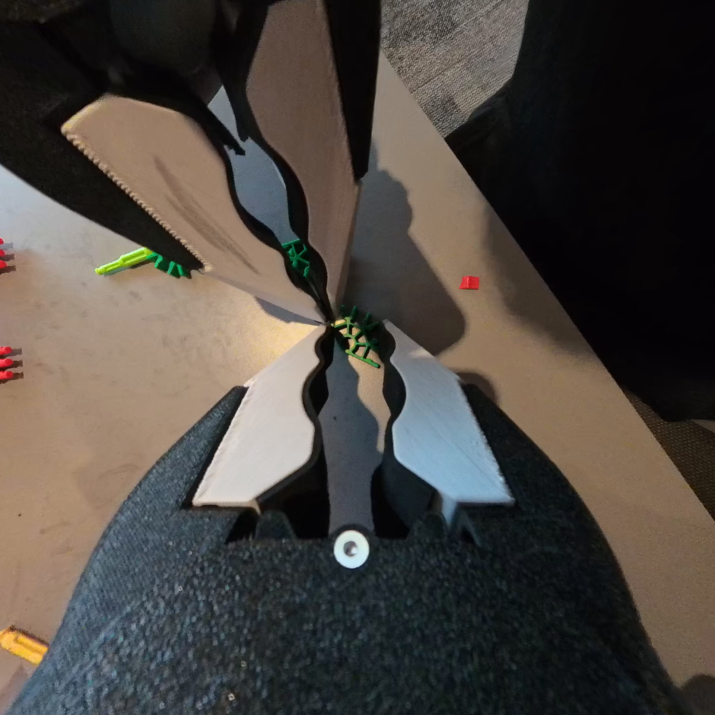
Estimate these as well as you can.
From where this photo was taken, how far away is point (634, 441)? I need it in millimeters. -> around 149 mm
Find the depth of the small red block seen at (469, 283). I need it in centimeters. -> around 15 cm
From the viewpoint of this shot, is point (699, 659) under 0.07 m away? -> no
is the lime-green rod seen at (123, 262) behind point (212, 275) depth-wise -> yes
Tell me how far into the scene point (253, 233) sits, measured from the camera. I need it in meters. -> around 0.09 m
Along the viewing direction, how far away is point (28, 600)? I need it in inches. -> around 6 in
